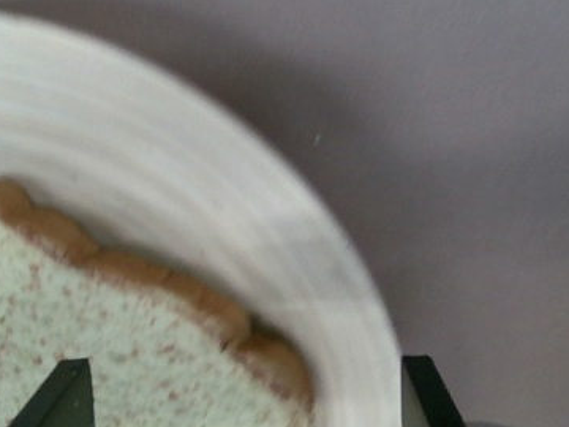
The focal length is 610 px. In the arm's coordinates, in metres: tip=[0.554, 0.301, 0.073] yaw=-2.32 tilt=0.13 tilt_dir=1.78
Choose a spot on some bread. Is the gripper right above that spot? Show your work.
Bread: at (204, 407)
Spot straight below the gripper: (261, 309)
Offset right in the image ≈ -0.018 m
Offset up in the image ≈ -0.032 m
Image right, in the arm's axes = (cos(yaw), sin(yaw)) = (cos(-2.32), sin(-2.32)) = (-0.681, -0.732)
Image up, in the arm's axes = (-sin(yaw), cos(yaw)) = (0.732, -0.681)
Move = offset right × image right + offset up × image up = -0.018 × (-0.681, -0.732) + (-0.032) × (0.732, -0.681) = (-0.011, 0.035) m
New position = tip + move = (0.554, 0.301) + (-0.011, 0.035) = (0.543, 0.336) m
Length of the move = √((-0.011)² + 0.035²) = 0.037 m
Lined up (within 0.02 m)? 0.037 ≥ 0.02, so no
